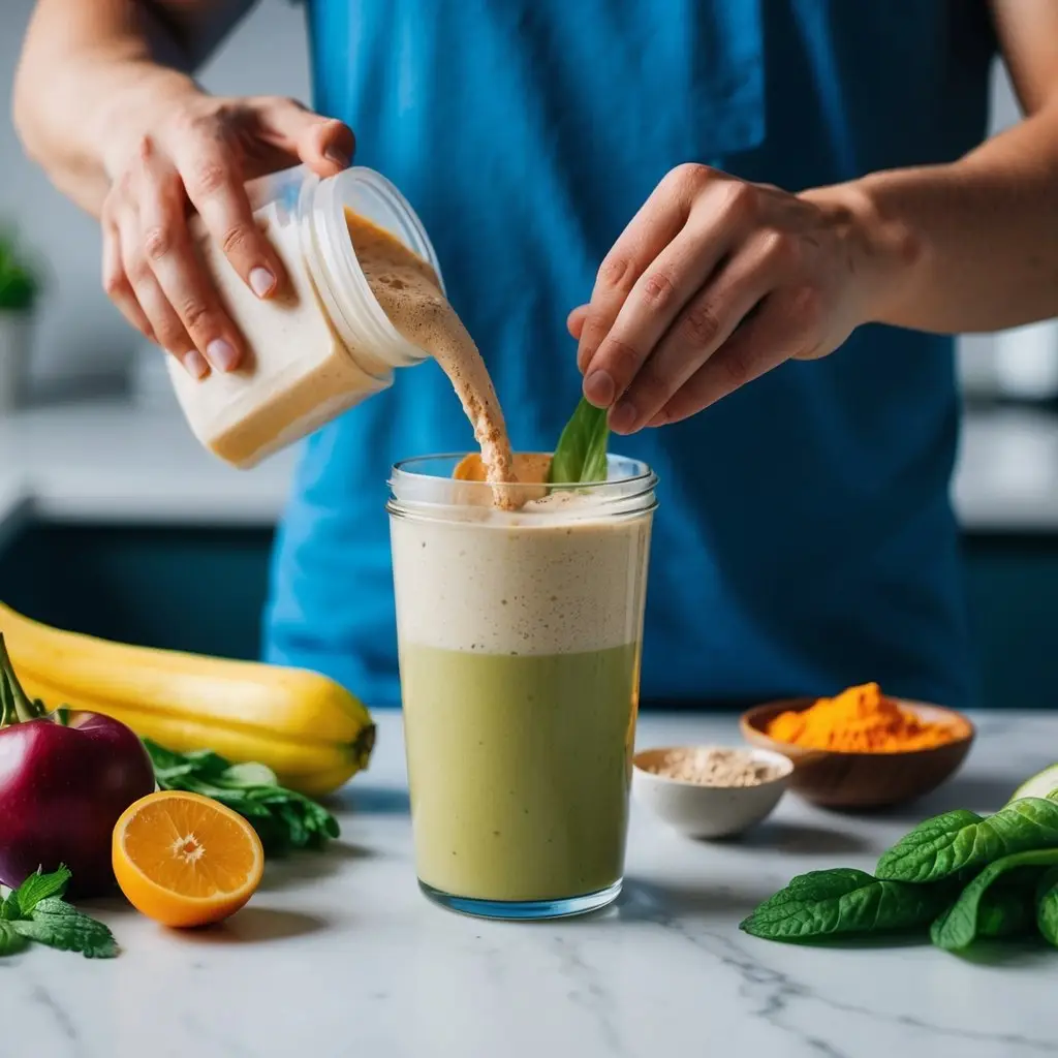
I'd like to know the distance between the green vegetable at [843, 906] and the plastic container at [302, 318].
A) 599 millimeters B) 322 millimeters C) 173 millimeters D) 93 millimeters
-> B
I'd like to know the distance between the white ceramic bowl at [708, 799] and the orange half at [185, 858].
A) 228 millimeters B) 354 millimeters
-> A
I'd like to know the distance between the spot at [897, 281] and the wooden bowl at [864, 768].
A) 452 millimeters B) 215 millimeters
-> B
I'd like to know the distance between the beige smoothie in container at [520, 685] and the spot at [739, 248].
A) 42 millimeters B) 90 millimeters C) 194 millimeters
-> C
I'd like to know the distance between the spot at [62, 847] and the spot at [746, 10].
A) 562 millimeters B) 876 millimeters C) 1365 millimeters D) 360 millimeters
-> A
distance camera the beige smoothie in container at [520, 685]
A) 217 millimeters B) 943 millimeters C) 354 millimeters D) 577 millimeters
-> B
